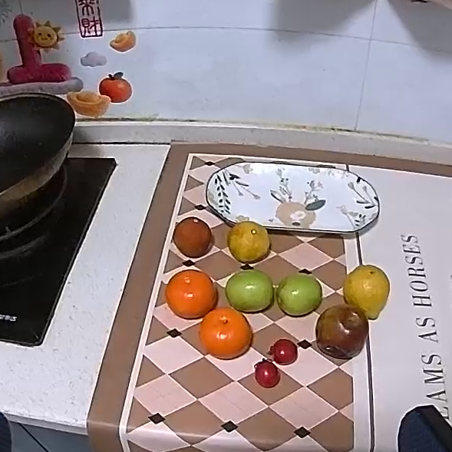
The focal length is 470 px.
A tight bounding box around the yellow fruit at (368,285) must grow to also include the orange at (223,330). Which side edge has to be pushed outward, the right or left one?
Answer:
left
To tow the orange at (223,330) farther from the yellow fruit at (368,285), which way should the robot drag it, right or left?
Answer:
left
